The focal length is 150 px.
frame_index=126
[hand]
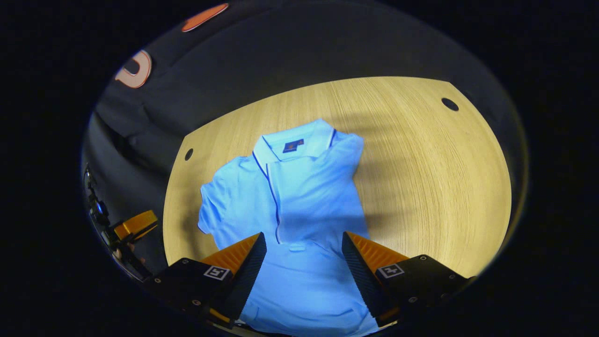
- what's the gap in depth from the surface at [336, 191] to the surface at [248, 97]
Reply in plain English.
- Close to 18.4 centimetres.
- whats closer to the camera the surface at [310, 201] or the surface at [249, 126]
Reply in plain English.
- The surface at [310, 201] is closer.
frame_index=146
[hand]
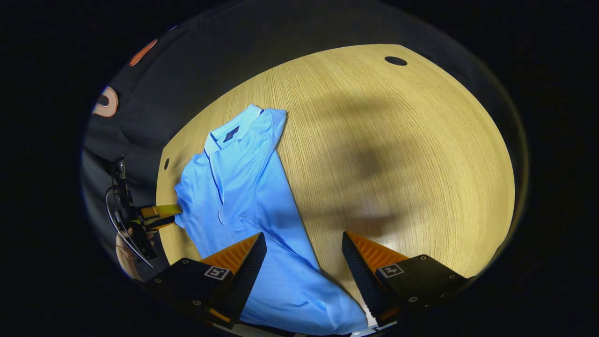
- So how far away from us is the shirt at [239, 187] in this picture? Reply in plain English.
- Depth: 21.8 centimetres.
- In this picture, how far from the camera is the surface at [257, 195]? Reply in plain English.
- It's roughly 20.3 centimetres from the lens.
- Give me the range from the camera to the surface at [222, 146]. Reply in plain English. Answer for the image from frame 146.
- Maybe 27.3 centimetres.
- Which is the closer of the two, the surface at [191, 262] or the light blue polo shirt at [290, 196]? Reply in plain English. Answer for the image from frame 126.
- The surface at [191, 262] is nearer.
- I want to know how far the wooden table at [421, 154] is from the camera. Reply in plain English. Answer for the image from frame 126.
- Around 19.1 centimetres.
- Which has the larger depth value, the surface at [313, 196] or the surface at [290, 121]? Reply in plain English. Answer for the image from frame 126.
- The surface at [290, 121].
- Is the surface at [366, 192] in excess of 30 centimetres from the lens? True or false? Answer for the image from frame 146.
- false
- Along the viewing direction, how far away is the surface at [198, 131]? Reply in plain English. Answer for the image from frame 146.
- About 36.5 centimetres.
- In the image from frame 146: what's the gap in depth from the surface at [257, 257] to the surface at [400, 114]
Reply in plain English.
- By about 5.5 centimetres.
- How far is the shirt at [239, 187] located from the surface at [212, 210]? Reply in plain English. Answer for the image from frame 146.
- Somewhere around 9.2 centimetres.
